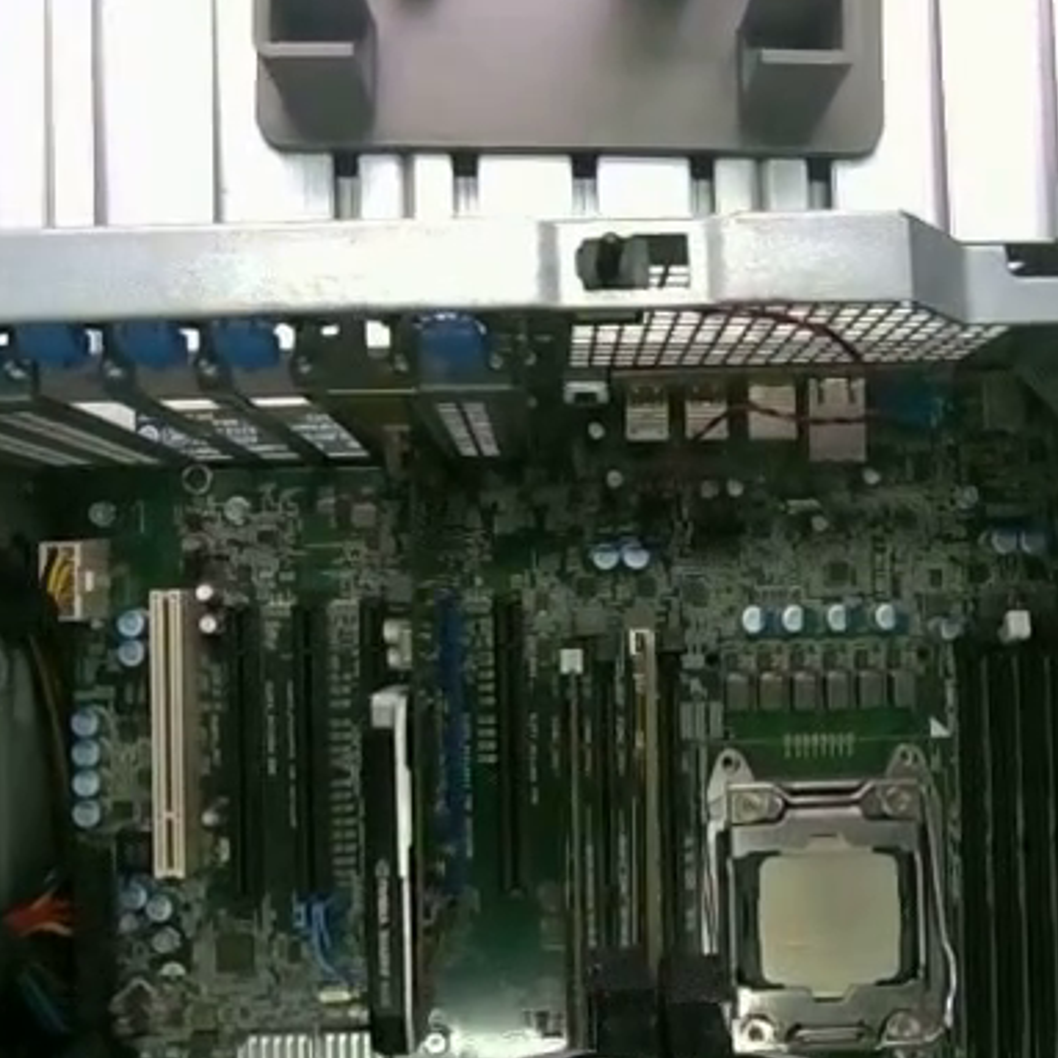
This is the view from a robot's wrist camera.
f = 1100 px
How wide is the CPU socket, for grasping purposes? Use centimeters.
Answer:
7.4 cm
Along the viewing direction, how far away is the grey fixture plate? Use centimeters.
Answer:
36.1 cm
From where this photo was taken, how far away is the CPU socket? Use centimeters.
Answer:
33.4 cm
